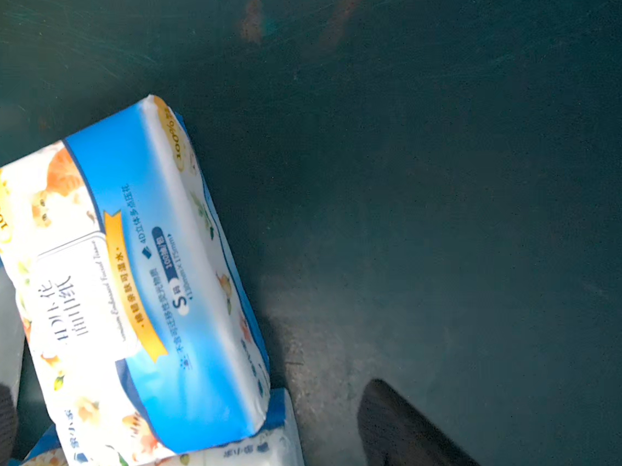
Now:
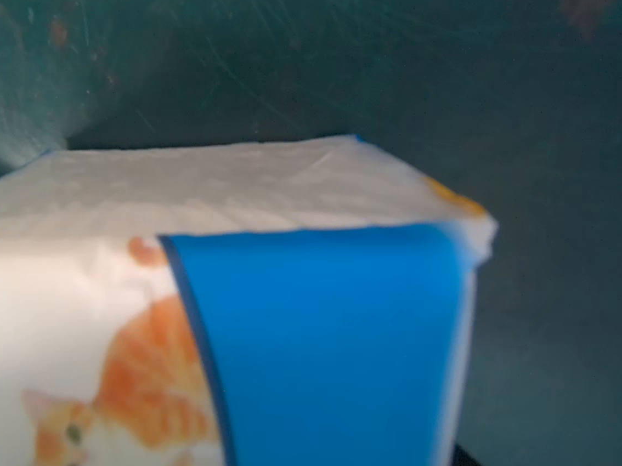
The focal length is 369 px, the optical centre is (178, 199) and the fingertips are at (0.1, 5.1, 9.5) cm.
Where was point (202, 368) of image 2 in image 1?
[74, 163]
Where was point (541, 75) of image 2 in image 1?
[249, 64]
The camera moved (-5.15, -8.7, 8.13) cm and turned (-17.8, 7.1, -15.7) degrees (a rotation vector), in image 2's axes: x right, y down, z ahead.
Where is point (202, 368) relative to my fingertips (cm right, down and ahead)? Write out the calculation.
Match in image 1: (74, 163)
Lens distortion: small
Corrected for the turn = (74, 163) rotated by (17.8, -7.1, 15.7) degrees = (43, -3)
Shift in y = -3 - 368 = -371 px
Pixels from centre = -3 - 199 = -202 px
Depth = (focal length · move down - pixels from centre · move ahead) / shift = (369 · (-8.7) - (-202) · 8.13) / (-371) = (-3210.3 - (-1642.26)) / (-371) = -1568.04 / (-371) = 4.2 cm
Right of the camera = (x - centre x) · depth / focal length = (202 - 178) · 4.2 / 369 = 0.3 cm
Down from the camera = (y - centre y) · depth / focal length = (368 - 199) · 4.2 / 369 = 1.9 cm
From the fingertips = (right, down, depth) - fingertips = (0.3, 1.9, 4.2) - (0.1, 5.1, 9.5) = (0.2, -3.2, -5.3) cm
Is that point where the fingertips would close? no
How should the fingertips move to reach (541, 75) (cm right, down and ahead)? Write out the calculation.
Match in image 1: (249, 64)
Lens distortion: small
Corrected for the turn = (249, 64) rotated by (17.8, -7.1, 15.7) degrees = (267, -57)
Shift in x = 267 - 541 = -274 px
Pixels from centre = 267 - 178 = 89 px
Depth = (focal length · move right - pixels from centre · move ahead) / shift = (369 · (-5.15) - 89 · 8.13) / (-274) = (-1900.35 - 723.57) / (-274) = -2623.92 / (-274) = 9.6 cm
Right of the camera ≈ 9.5 cm
Down from the camera ≈ -3.0 cm
From the fingertips = (right, down, depth) - fingertips = (9.5, -3.0, 9.6) - (0.1, 5.1, 9.5) = (9.4, -8.1, 0.1) cm
Is that point where the fingertips would close? no
